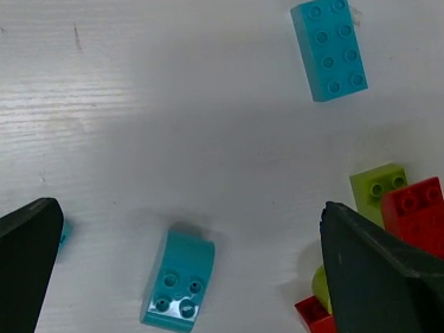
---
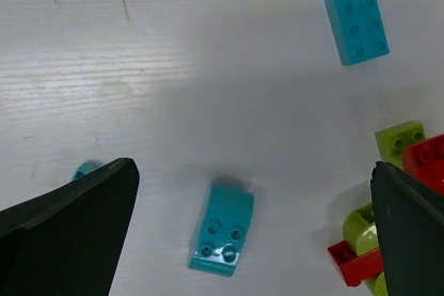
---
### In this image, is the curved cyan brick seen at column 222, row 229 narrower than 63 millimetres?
yes

